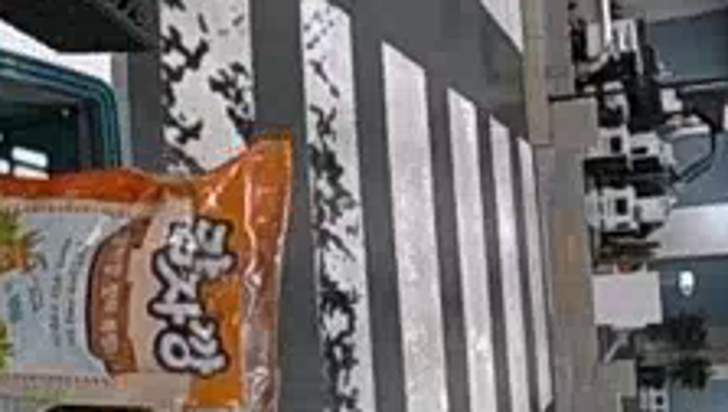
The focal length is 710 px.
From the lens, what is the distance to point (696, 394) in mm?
12970

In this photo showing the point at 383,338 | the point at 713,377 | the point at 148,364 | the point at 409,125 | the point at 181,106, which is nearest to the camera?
the point at 148,364

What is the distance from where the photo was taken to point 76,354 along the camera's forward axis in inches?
10.43

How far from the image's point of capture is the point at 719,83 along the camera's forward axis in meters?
5.741

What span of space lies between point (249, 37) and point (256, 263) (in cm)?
198.4

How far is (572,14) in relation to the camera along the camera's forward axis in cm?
925.3

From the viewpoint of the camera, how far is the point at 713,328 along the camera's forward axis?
13.012m

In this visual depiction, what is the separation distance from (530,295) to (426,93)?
8.234 ft

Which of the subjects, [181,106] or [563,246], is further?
[563,246]

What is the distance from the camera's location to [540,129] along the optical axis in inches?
244.87

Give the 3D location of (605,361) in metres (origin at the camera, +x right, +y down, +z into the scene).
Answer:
(2.988, 1.921, 8.544)

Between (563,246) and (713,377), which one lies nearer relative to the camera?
(563,246)

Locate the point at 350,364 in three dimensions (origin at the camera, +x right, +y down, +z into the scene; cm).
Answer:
(-4.5, 57.8, 257.0)

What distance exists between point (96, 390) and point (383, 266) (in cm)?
267.5

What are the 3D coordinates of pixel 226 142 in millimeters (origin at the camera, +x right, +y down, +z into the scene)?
(-380, -177, 2008)

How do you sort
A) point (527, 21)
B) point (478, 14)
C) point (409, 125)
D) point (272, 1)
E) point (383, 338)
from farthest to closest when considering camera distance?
point (527, 21) > point (478, 14) > point (409, 125) > point (383, 338) > point (272, 1)

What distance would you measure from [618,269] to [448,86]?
5385 mm

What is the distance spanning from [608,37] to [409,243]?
18.805 feet

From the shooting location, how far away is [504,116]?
5330 millimetres

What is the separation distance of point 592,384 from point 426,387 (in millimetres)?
4221

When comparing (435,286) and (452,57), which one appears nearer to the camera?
(435,286)

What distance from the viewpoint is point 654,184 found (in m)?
9.085

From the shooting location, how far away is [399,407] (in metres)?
2.951
